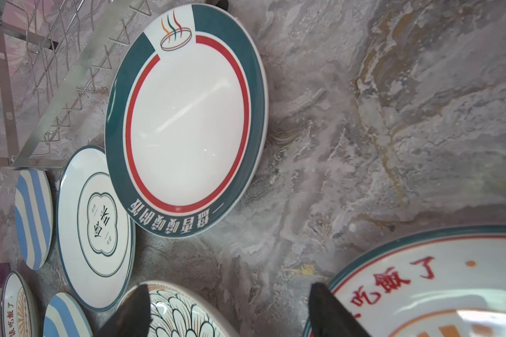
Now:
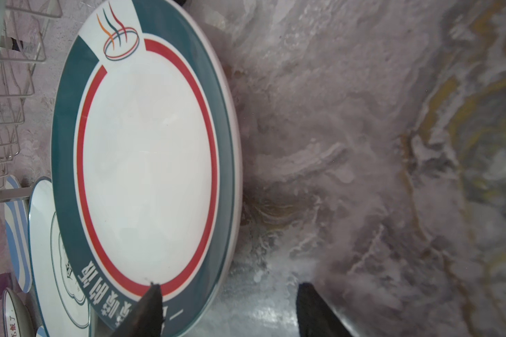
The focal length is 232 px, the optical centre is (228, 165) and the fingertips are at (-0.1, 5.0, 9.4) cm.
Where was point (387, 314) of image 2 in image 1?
[348, 176]
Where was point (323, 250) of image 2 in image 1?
[313, 151]
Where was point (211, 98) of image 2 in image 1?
[248, 67]
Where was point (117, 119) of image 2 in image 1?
[166, 91]
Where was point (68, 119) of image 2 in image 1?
[122, 94]
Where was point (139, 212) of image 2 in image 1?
[182, 155]
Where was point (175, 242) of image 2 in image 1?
[211, 170]
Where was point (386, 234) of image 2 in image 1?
[347, 132]
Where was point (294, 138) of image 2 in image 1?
[296, 89]
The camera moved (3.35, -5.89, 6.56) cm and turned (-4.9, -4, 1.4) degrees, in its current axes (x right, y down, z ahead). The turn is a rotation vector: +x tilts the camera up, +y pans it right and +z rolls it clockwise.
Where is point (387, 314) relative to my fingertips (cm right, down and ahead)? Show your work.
In image 1: (348, 176)
Lens distortion: small
Corrected for the turn = (348, 176) rotated by (4.9, 4, -1.4) degrees = (369, 153)
Shift in y = 153 − 314 = -161 px
Pixels from centre = 153 − 165 = -12 px
Depth = (focal length × move down − pixels from centre × move ahead) ÷ shift = (232 × (-5.89) − (-12) × 6.56) ÷ (-161) = (-1366.48 − (-78.72)) ÷ (-161) = -1287.76 ÷ (-161) = 8.0 cm
Right of the camera ≈ 5.5 cm
Down from the camera ≈ 4.8 cm
From the fingertips = (right, down, depth) − fingertips = (5.5, 4.8, 8.0) − (-0.1, 5.0, 9.4) = (5.6, -0.2, -1.4) cm
Between the fingers? no
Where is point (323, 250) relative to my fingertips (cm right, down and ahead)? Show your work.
In image 1: (313, 151)
Lens distortion: small
Corrected for the turn = (313, 151) rotated by (4.9, 4, -1.4) degrees = (332, 128)
Shift in y = 128 − 250 = -122 px
Pixels from centre = 128 − 165 = -37 px
Depth = (focal length × move down − pixels from centre × move ahead) ÷ shift = (232 × (-5.89) − (-37) × 6.56) ÷ (-122) = (-1366.48 − (-242.72)) ÷ (-122) = -1123.76 ÷ (-122) = 9.2 cm
Right of the camera ≈ 3.8 cm
Down from the camera ≈ 3.2 cm
From the fingertips = (right, down, depth) − fingertips = (3.8, 3.2, 9.2) − (-0.1, 5.0, 9.4) = (3.9, -1.8, -0.2) cm
Between the fingers? maybe
